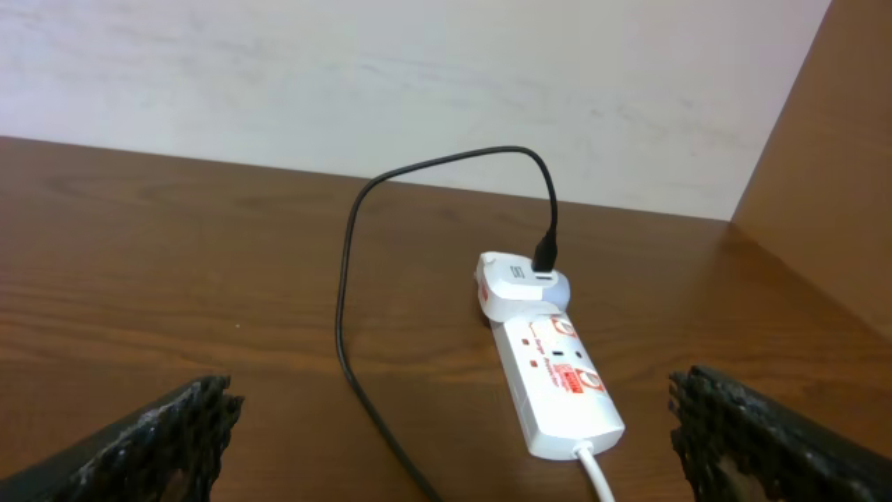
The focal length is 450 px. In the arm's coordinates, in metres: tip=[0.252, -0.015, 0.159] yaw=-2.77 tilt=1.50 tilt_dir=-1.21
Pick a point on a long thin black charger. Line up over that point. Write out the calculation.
Long thin black charger: pixel (342, 279)
Spot straight below the gripper: below the picture
Offset right in the picture: about -0.067 m
Offset up in the picture: about 0.259 m
Picture right, in the arm's axes = (cos(yaw), sin(yaw)) = (cos(-2.77), sin(-2.77)) = (-0.932, -0.363)
Picture up, in the arm's axes = (-sin(yaw), cos(yaw)) = (0.363, -0.932)
Move = offset right * picture right + offset up * picture up = -0.067 * (-0.932, -0.363) + 0.259 * (0.363, -0.932) = (0.156, -0.217) m
Goal = tip + move = (0.252, -0.015) + (0.156, -0.217) = (0.408, -0.232) m
Distance to move = sqrt(0.156^2 + (-0.217)^2) = 0.267 m
Lined up already (within 0.02 m)? 0.267 >= 0.02, so no
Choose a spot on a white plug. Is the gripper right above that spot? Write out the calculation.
White plug: pixel (505, 285)
Spot straight below the gripper: below the picture
Offset right in the picture: about 0.062 m
Offset up in the picture: about 0.224 m
Picture right, in the arm's axes = (cos(yaw), sin(yaw)) = (cos(-2.77), sin(-2.77)) = (-0.932, -0.363)
Picture up, in the arm's axes = (-sin(yaw), cos(yaw)) = (0.363, -0.932)
Move = offset right * picture right + offset up * picture up = 0.062 * (-0.932, -0.363) + 0.224 * (0.363, -0.932) = (0.024, -0.231) m
Goal = tip + move = (0.252, -0.015) + (0.024, -0.231) = (0.276, -0.246) m
Distance to move = sqrt(0.024^2 + (-0.231)^2) = 0.232 m
Lined up (within 0.02 m)? 0.232 >= 0.02, so no
